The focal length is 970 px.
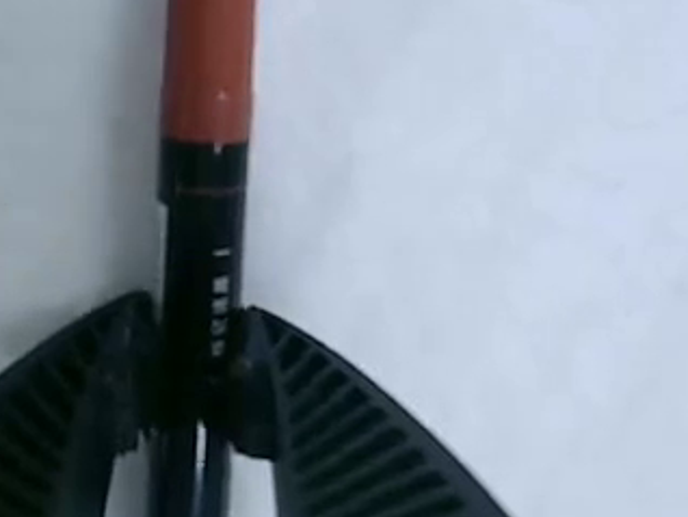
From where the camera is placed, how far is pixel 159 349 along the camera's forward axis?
0.119m

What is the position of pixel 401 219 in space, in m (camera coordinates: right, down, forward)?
(0.007, -0.005, 0.121)

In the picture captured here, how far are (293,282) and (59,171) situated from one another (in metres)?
0.032

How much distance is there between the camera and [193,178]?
4.44 inches

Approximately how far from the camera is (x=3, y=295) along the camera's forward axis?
11.5 cm

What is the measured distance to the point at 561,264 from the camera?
0.127 meters

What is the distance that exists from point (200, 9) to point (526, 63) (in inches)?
1.56

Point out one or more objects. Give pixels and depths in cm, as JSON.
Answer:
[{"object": "table", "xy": [602, 27], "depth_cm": 11.9}, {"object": "brown-capped pen", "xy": [213, 5], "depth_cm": 10.7}]

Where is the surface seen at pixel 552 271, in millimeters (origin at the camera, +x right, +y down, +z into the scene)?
(26, 2, 127)

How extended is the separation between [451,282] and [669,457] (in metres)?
0.041

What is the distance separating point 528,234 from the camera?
0.125 metres

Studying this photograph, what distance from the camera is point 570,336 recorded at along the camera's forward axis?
0.429 ft

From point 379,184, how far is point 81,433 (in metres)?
0.046

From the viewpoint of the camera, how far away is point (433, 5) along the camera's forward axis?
0.114m

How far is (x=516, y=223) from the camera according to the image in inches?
4.89
